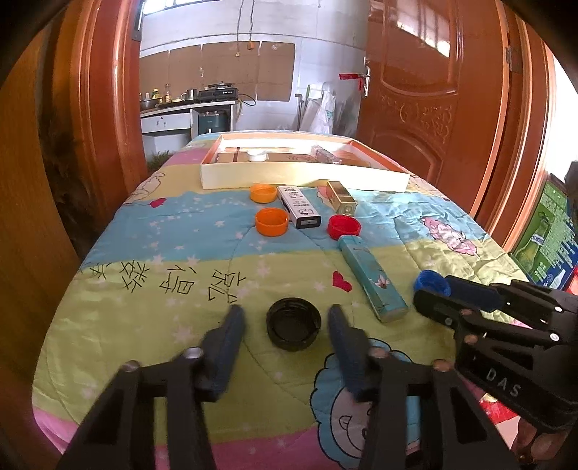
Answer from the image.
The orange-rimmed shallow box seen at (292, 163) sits 25.8 centimeters from the camera.
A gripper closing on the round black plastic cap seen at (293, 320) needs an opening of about 2.9 centimeters.
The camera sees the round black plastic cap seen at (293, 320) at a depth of 12.2 centimeters.
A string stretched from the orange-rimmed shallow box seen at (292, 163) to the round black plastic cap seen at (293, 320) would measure 20.0 centimeters.
